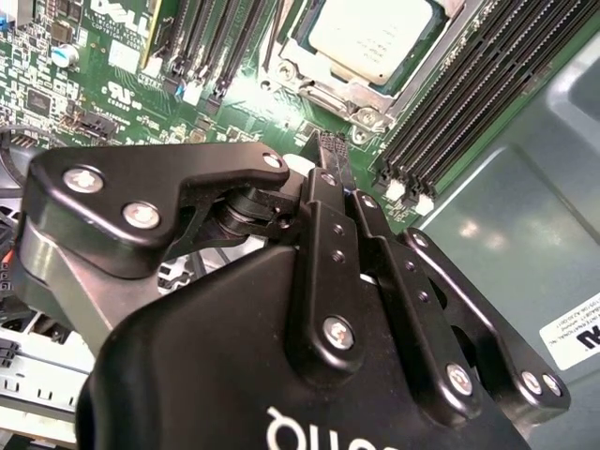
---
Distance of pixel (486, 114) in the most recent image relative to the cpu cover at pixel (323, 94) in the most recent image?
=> 8.3cm.
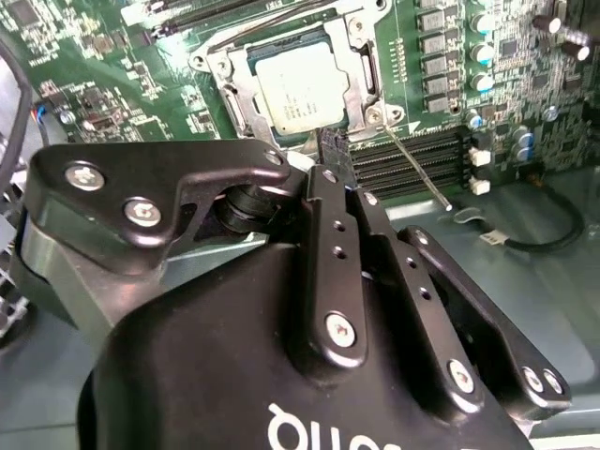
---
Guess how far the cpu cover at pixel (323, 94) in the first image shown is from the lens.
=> 17.9cm.
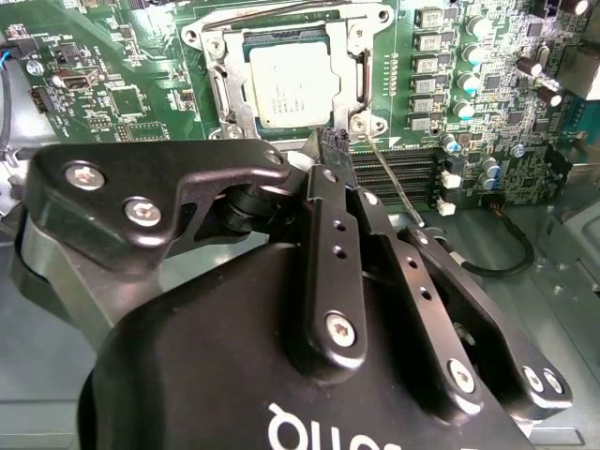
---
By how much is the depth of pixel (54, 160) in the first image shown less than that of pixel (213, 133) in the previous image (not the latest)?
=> 14.5cm.
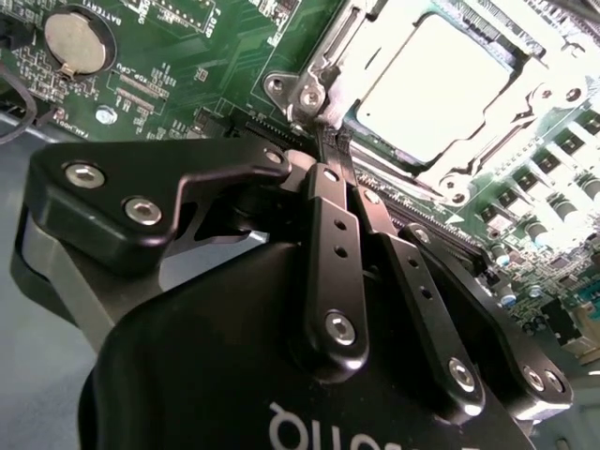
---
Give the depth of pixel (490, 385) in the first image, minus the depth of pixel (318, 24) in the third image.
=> -8.1cm.
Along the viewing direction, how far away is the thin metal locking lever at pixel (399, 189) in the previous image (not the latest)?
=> 23.1cm.
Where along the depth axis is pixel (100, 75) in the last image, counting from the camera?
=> 13.8cm.
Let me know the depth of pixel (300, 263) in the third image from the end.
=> 8.8cm.
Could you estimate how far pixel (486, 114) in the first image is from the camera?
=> 18.7cm.
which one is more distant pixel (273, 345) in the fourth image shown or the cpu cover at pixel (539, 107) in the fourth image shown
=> The cpu cover at pixel (539, 107) in the fourth image shown.
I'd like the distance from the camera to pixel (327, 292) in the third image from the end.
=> 7.5cm.
